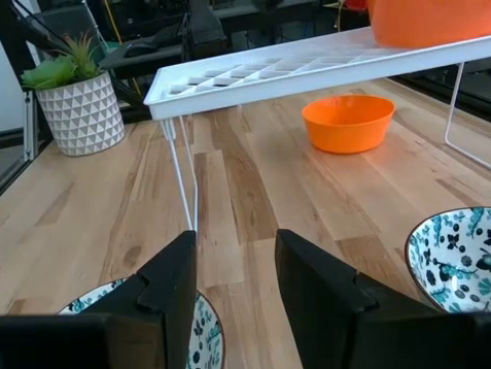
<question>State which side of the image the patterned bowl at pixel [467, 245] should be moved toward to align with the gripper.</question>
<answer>left</answer>
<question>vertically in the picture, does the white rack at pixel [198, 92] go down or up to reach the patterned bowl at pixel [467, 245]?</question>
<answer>down</answer>
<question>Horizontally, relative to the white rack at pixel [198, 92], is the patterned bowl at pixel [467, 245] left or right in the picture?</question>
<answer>right</answer>
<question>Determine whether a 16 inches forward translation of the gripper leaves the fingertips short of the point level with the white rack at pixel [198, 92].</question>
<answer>nope</answer>
